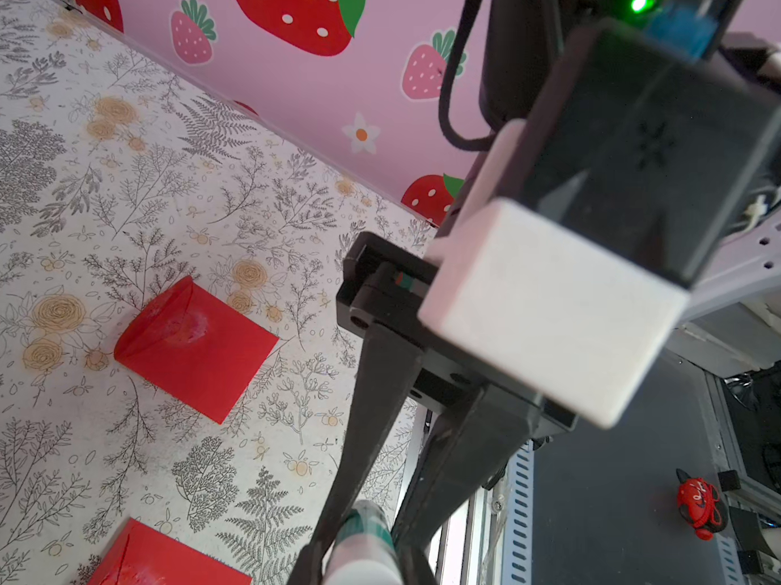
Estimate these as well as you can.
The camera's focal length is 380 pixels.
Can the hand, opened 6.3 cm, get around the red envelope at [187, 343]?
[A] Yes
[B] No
B
